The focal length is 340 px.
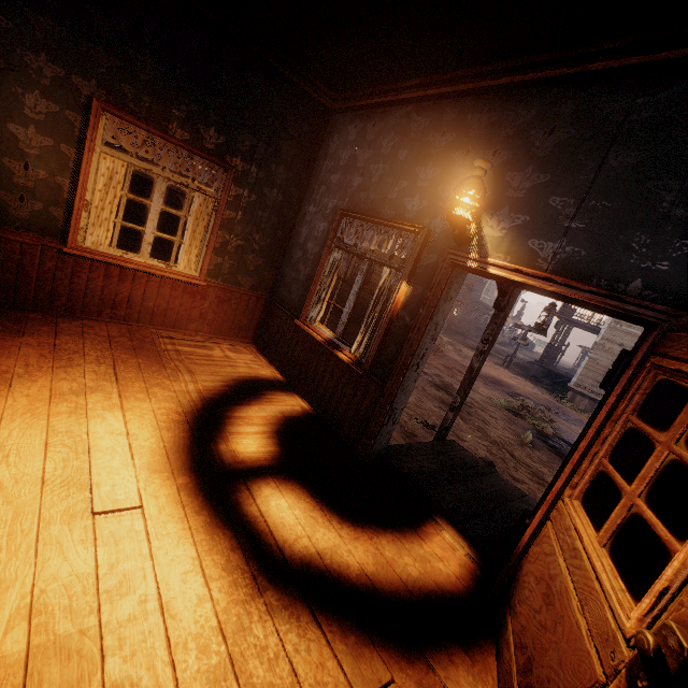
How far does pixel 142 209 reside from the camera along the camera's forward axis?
22688 mm

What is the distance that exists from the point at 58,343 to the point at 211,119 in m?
3.16

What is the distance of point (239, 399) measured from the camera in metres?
3.83

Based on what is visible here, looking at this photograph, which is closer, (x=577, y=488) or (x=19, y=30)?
(x=577, y=488)

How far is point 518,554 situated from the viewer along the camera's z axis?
2426 mm

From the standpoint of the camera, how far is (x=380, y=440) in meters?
3.68

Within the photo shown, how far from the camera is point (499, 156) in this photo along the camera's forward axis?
9.93ft

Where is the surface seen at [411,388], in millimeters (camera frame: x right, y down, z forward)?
(706, 469, 3613)

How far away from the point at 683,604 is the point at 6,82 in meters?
5.85

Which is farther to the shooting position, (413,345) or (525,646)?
(413,345)

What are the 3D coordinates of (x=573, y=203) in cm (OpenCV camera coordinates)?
(169, -104, 254)

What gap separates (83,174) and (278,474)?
3.83 metres

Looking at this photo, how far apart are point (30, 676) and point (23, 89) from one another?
183 inches

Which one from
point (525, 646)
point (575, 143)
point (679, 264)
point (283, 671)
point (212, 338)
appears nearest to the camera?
point (283, 671)

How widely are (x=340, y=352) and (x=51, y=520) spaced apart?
287 cm

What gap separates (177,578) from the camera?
1.86 m

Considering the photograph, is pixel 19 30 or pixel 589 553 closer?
pixel 589 553

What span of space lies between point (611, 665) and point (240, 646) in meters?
1.58

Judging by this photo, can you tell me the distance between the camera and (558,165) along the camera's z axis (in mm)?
2652

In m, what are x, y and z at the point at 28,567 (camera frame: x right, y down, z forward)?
(-1.52, 1.07, 1.66)

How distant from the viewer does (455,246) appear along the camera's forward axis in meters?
3.24

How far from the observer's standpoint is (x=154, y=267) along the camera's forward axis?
4.52 m

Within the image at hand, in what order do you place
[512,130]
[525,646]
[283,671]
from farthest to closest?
[512,130], [525,646], [283,671]
